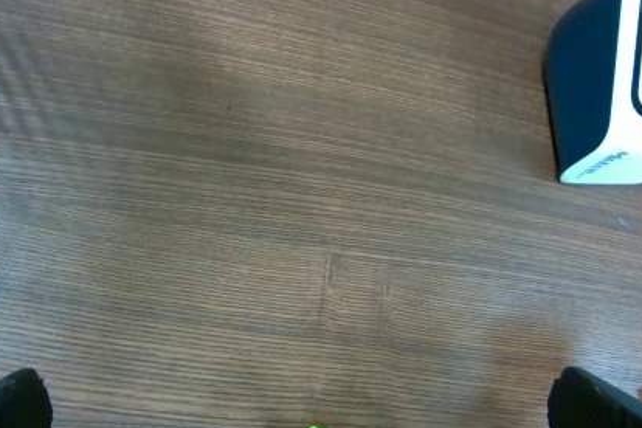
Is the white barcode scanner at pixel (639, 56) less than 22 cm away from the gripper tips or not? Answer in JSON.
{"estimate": false}

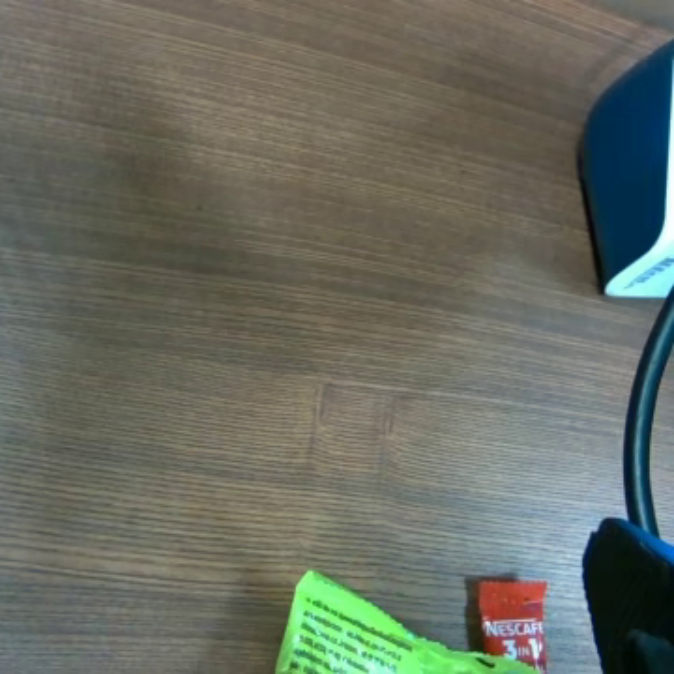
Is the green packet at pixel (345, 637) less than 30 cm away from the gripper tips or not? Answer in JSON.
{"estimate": true}

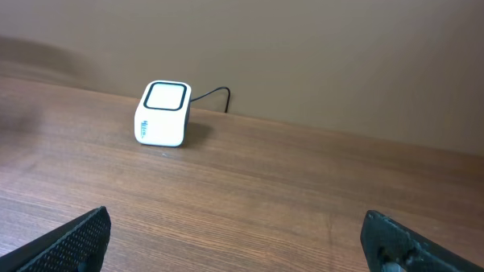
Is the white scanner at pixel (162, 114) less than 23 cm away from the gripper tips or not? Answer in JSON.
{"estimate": false}

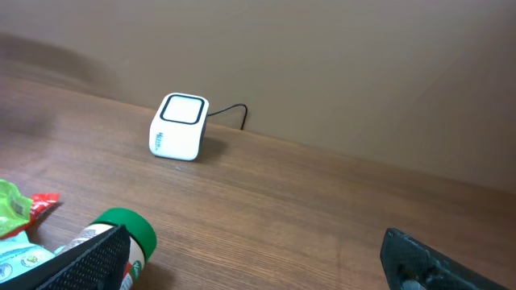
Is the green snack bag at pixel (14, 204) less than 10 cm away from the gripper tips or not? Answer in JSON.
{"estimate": false}

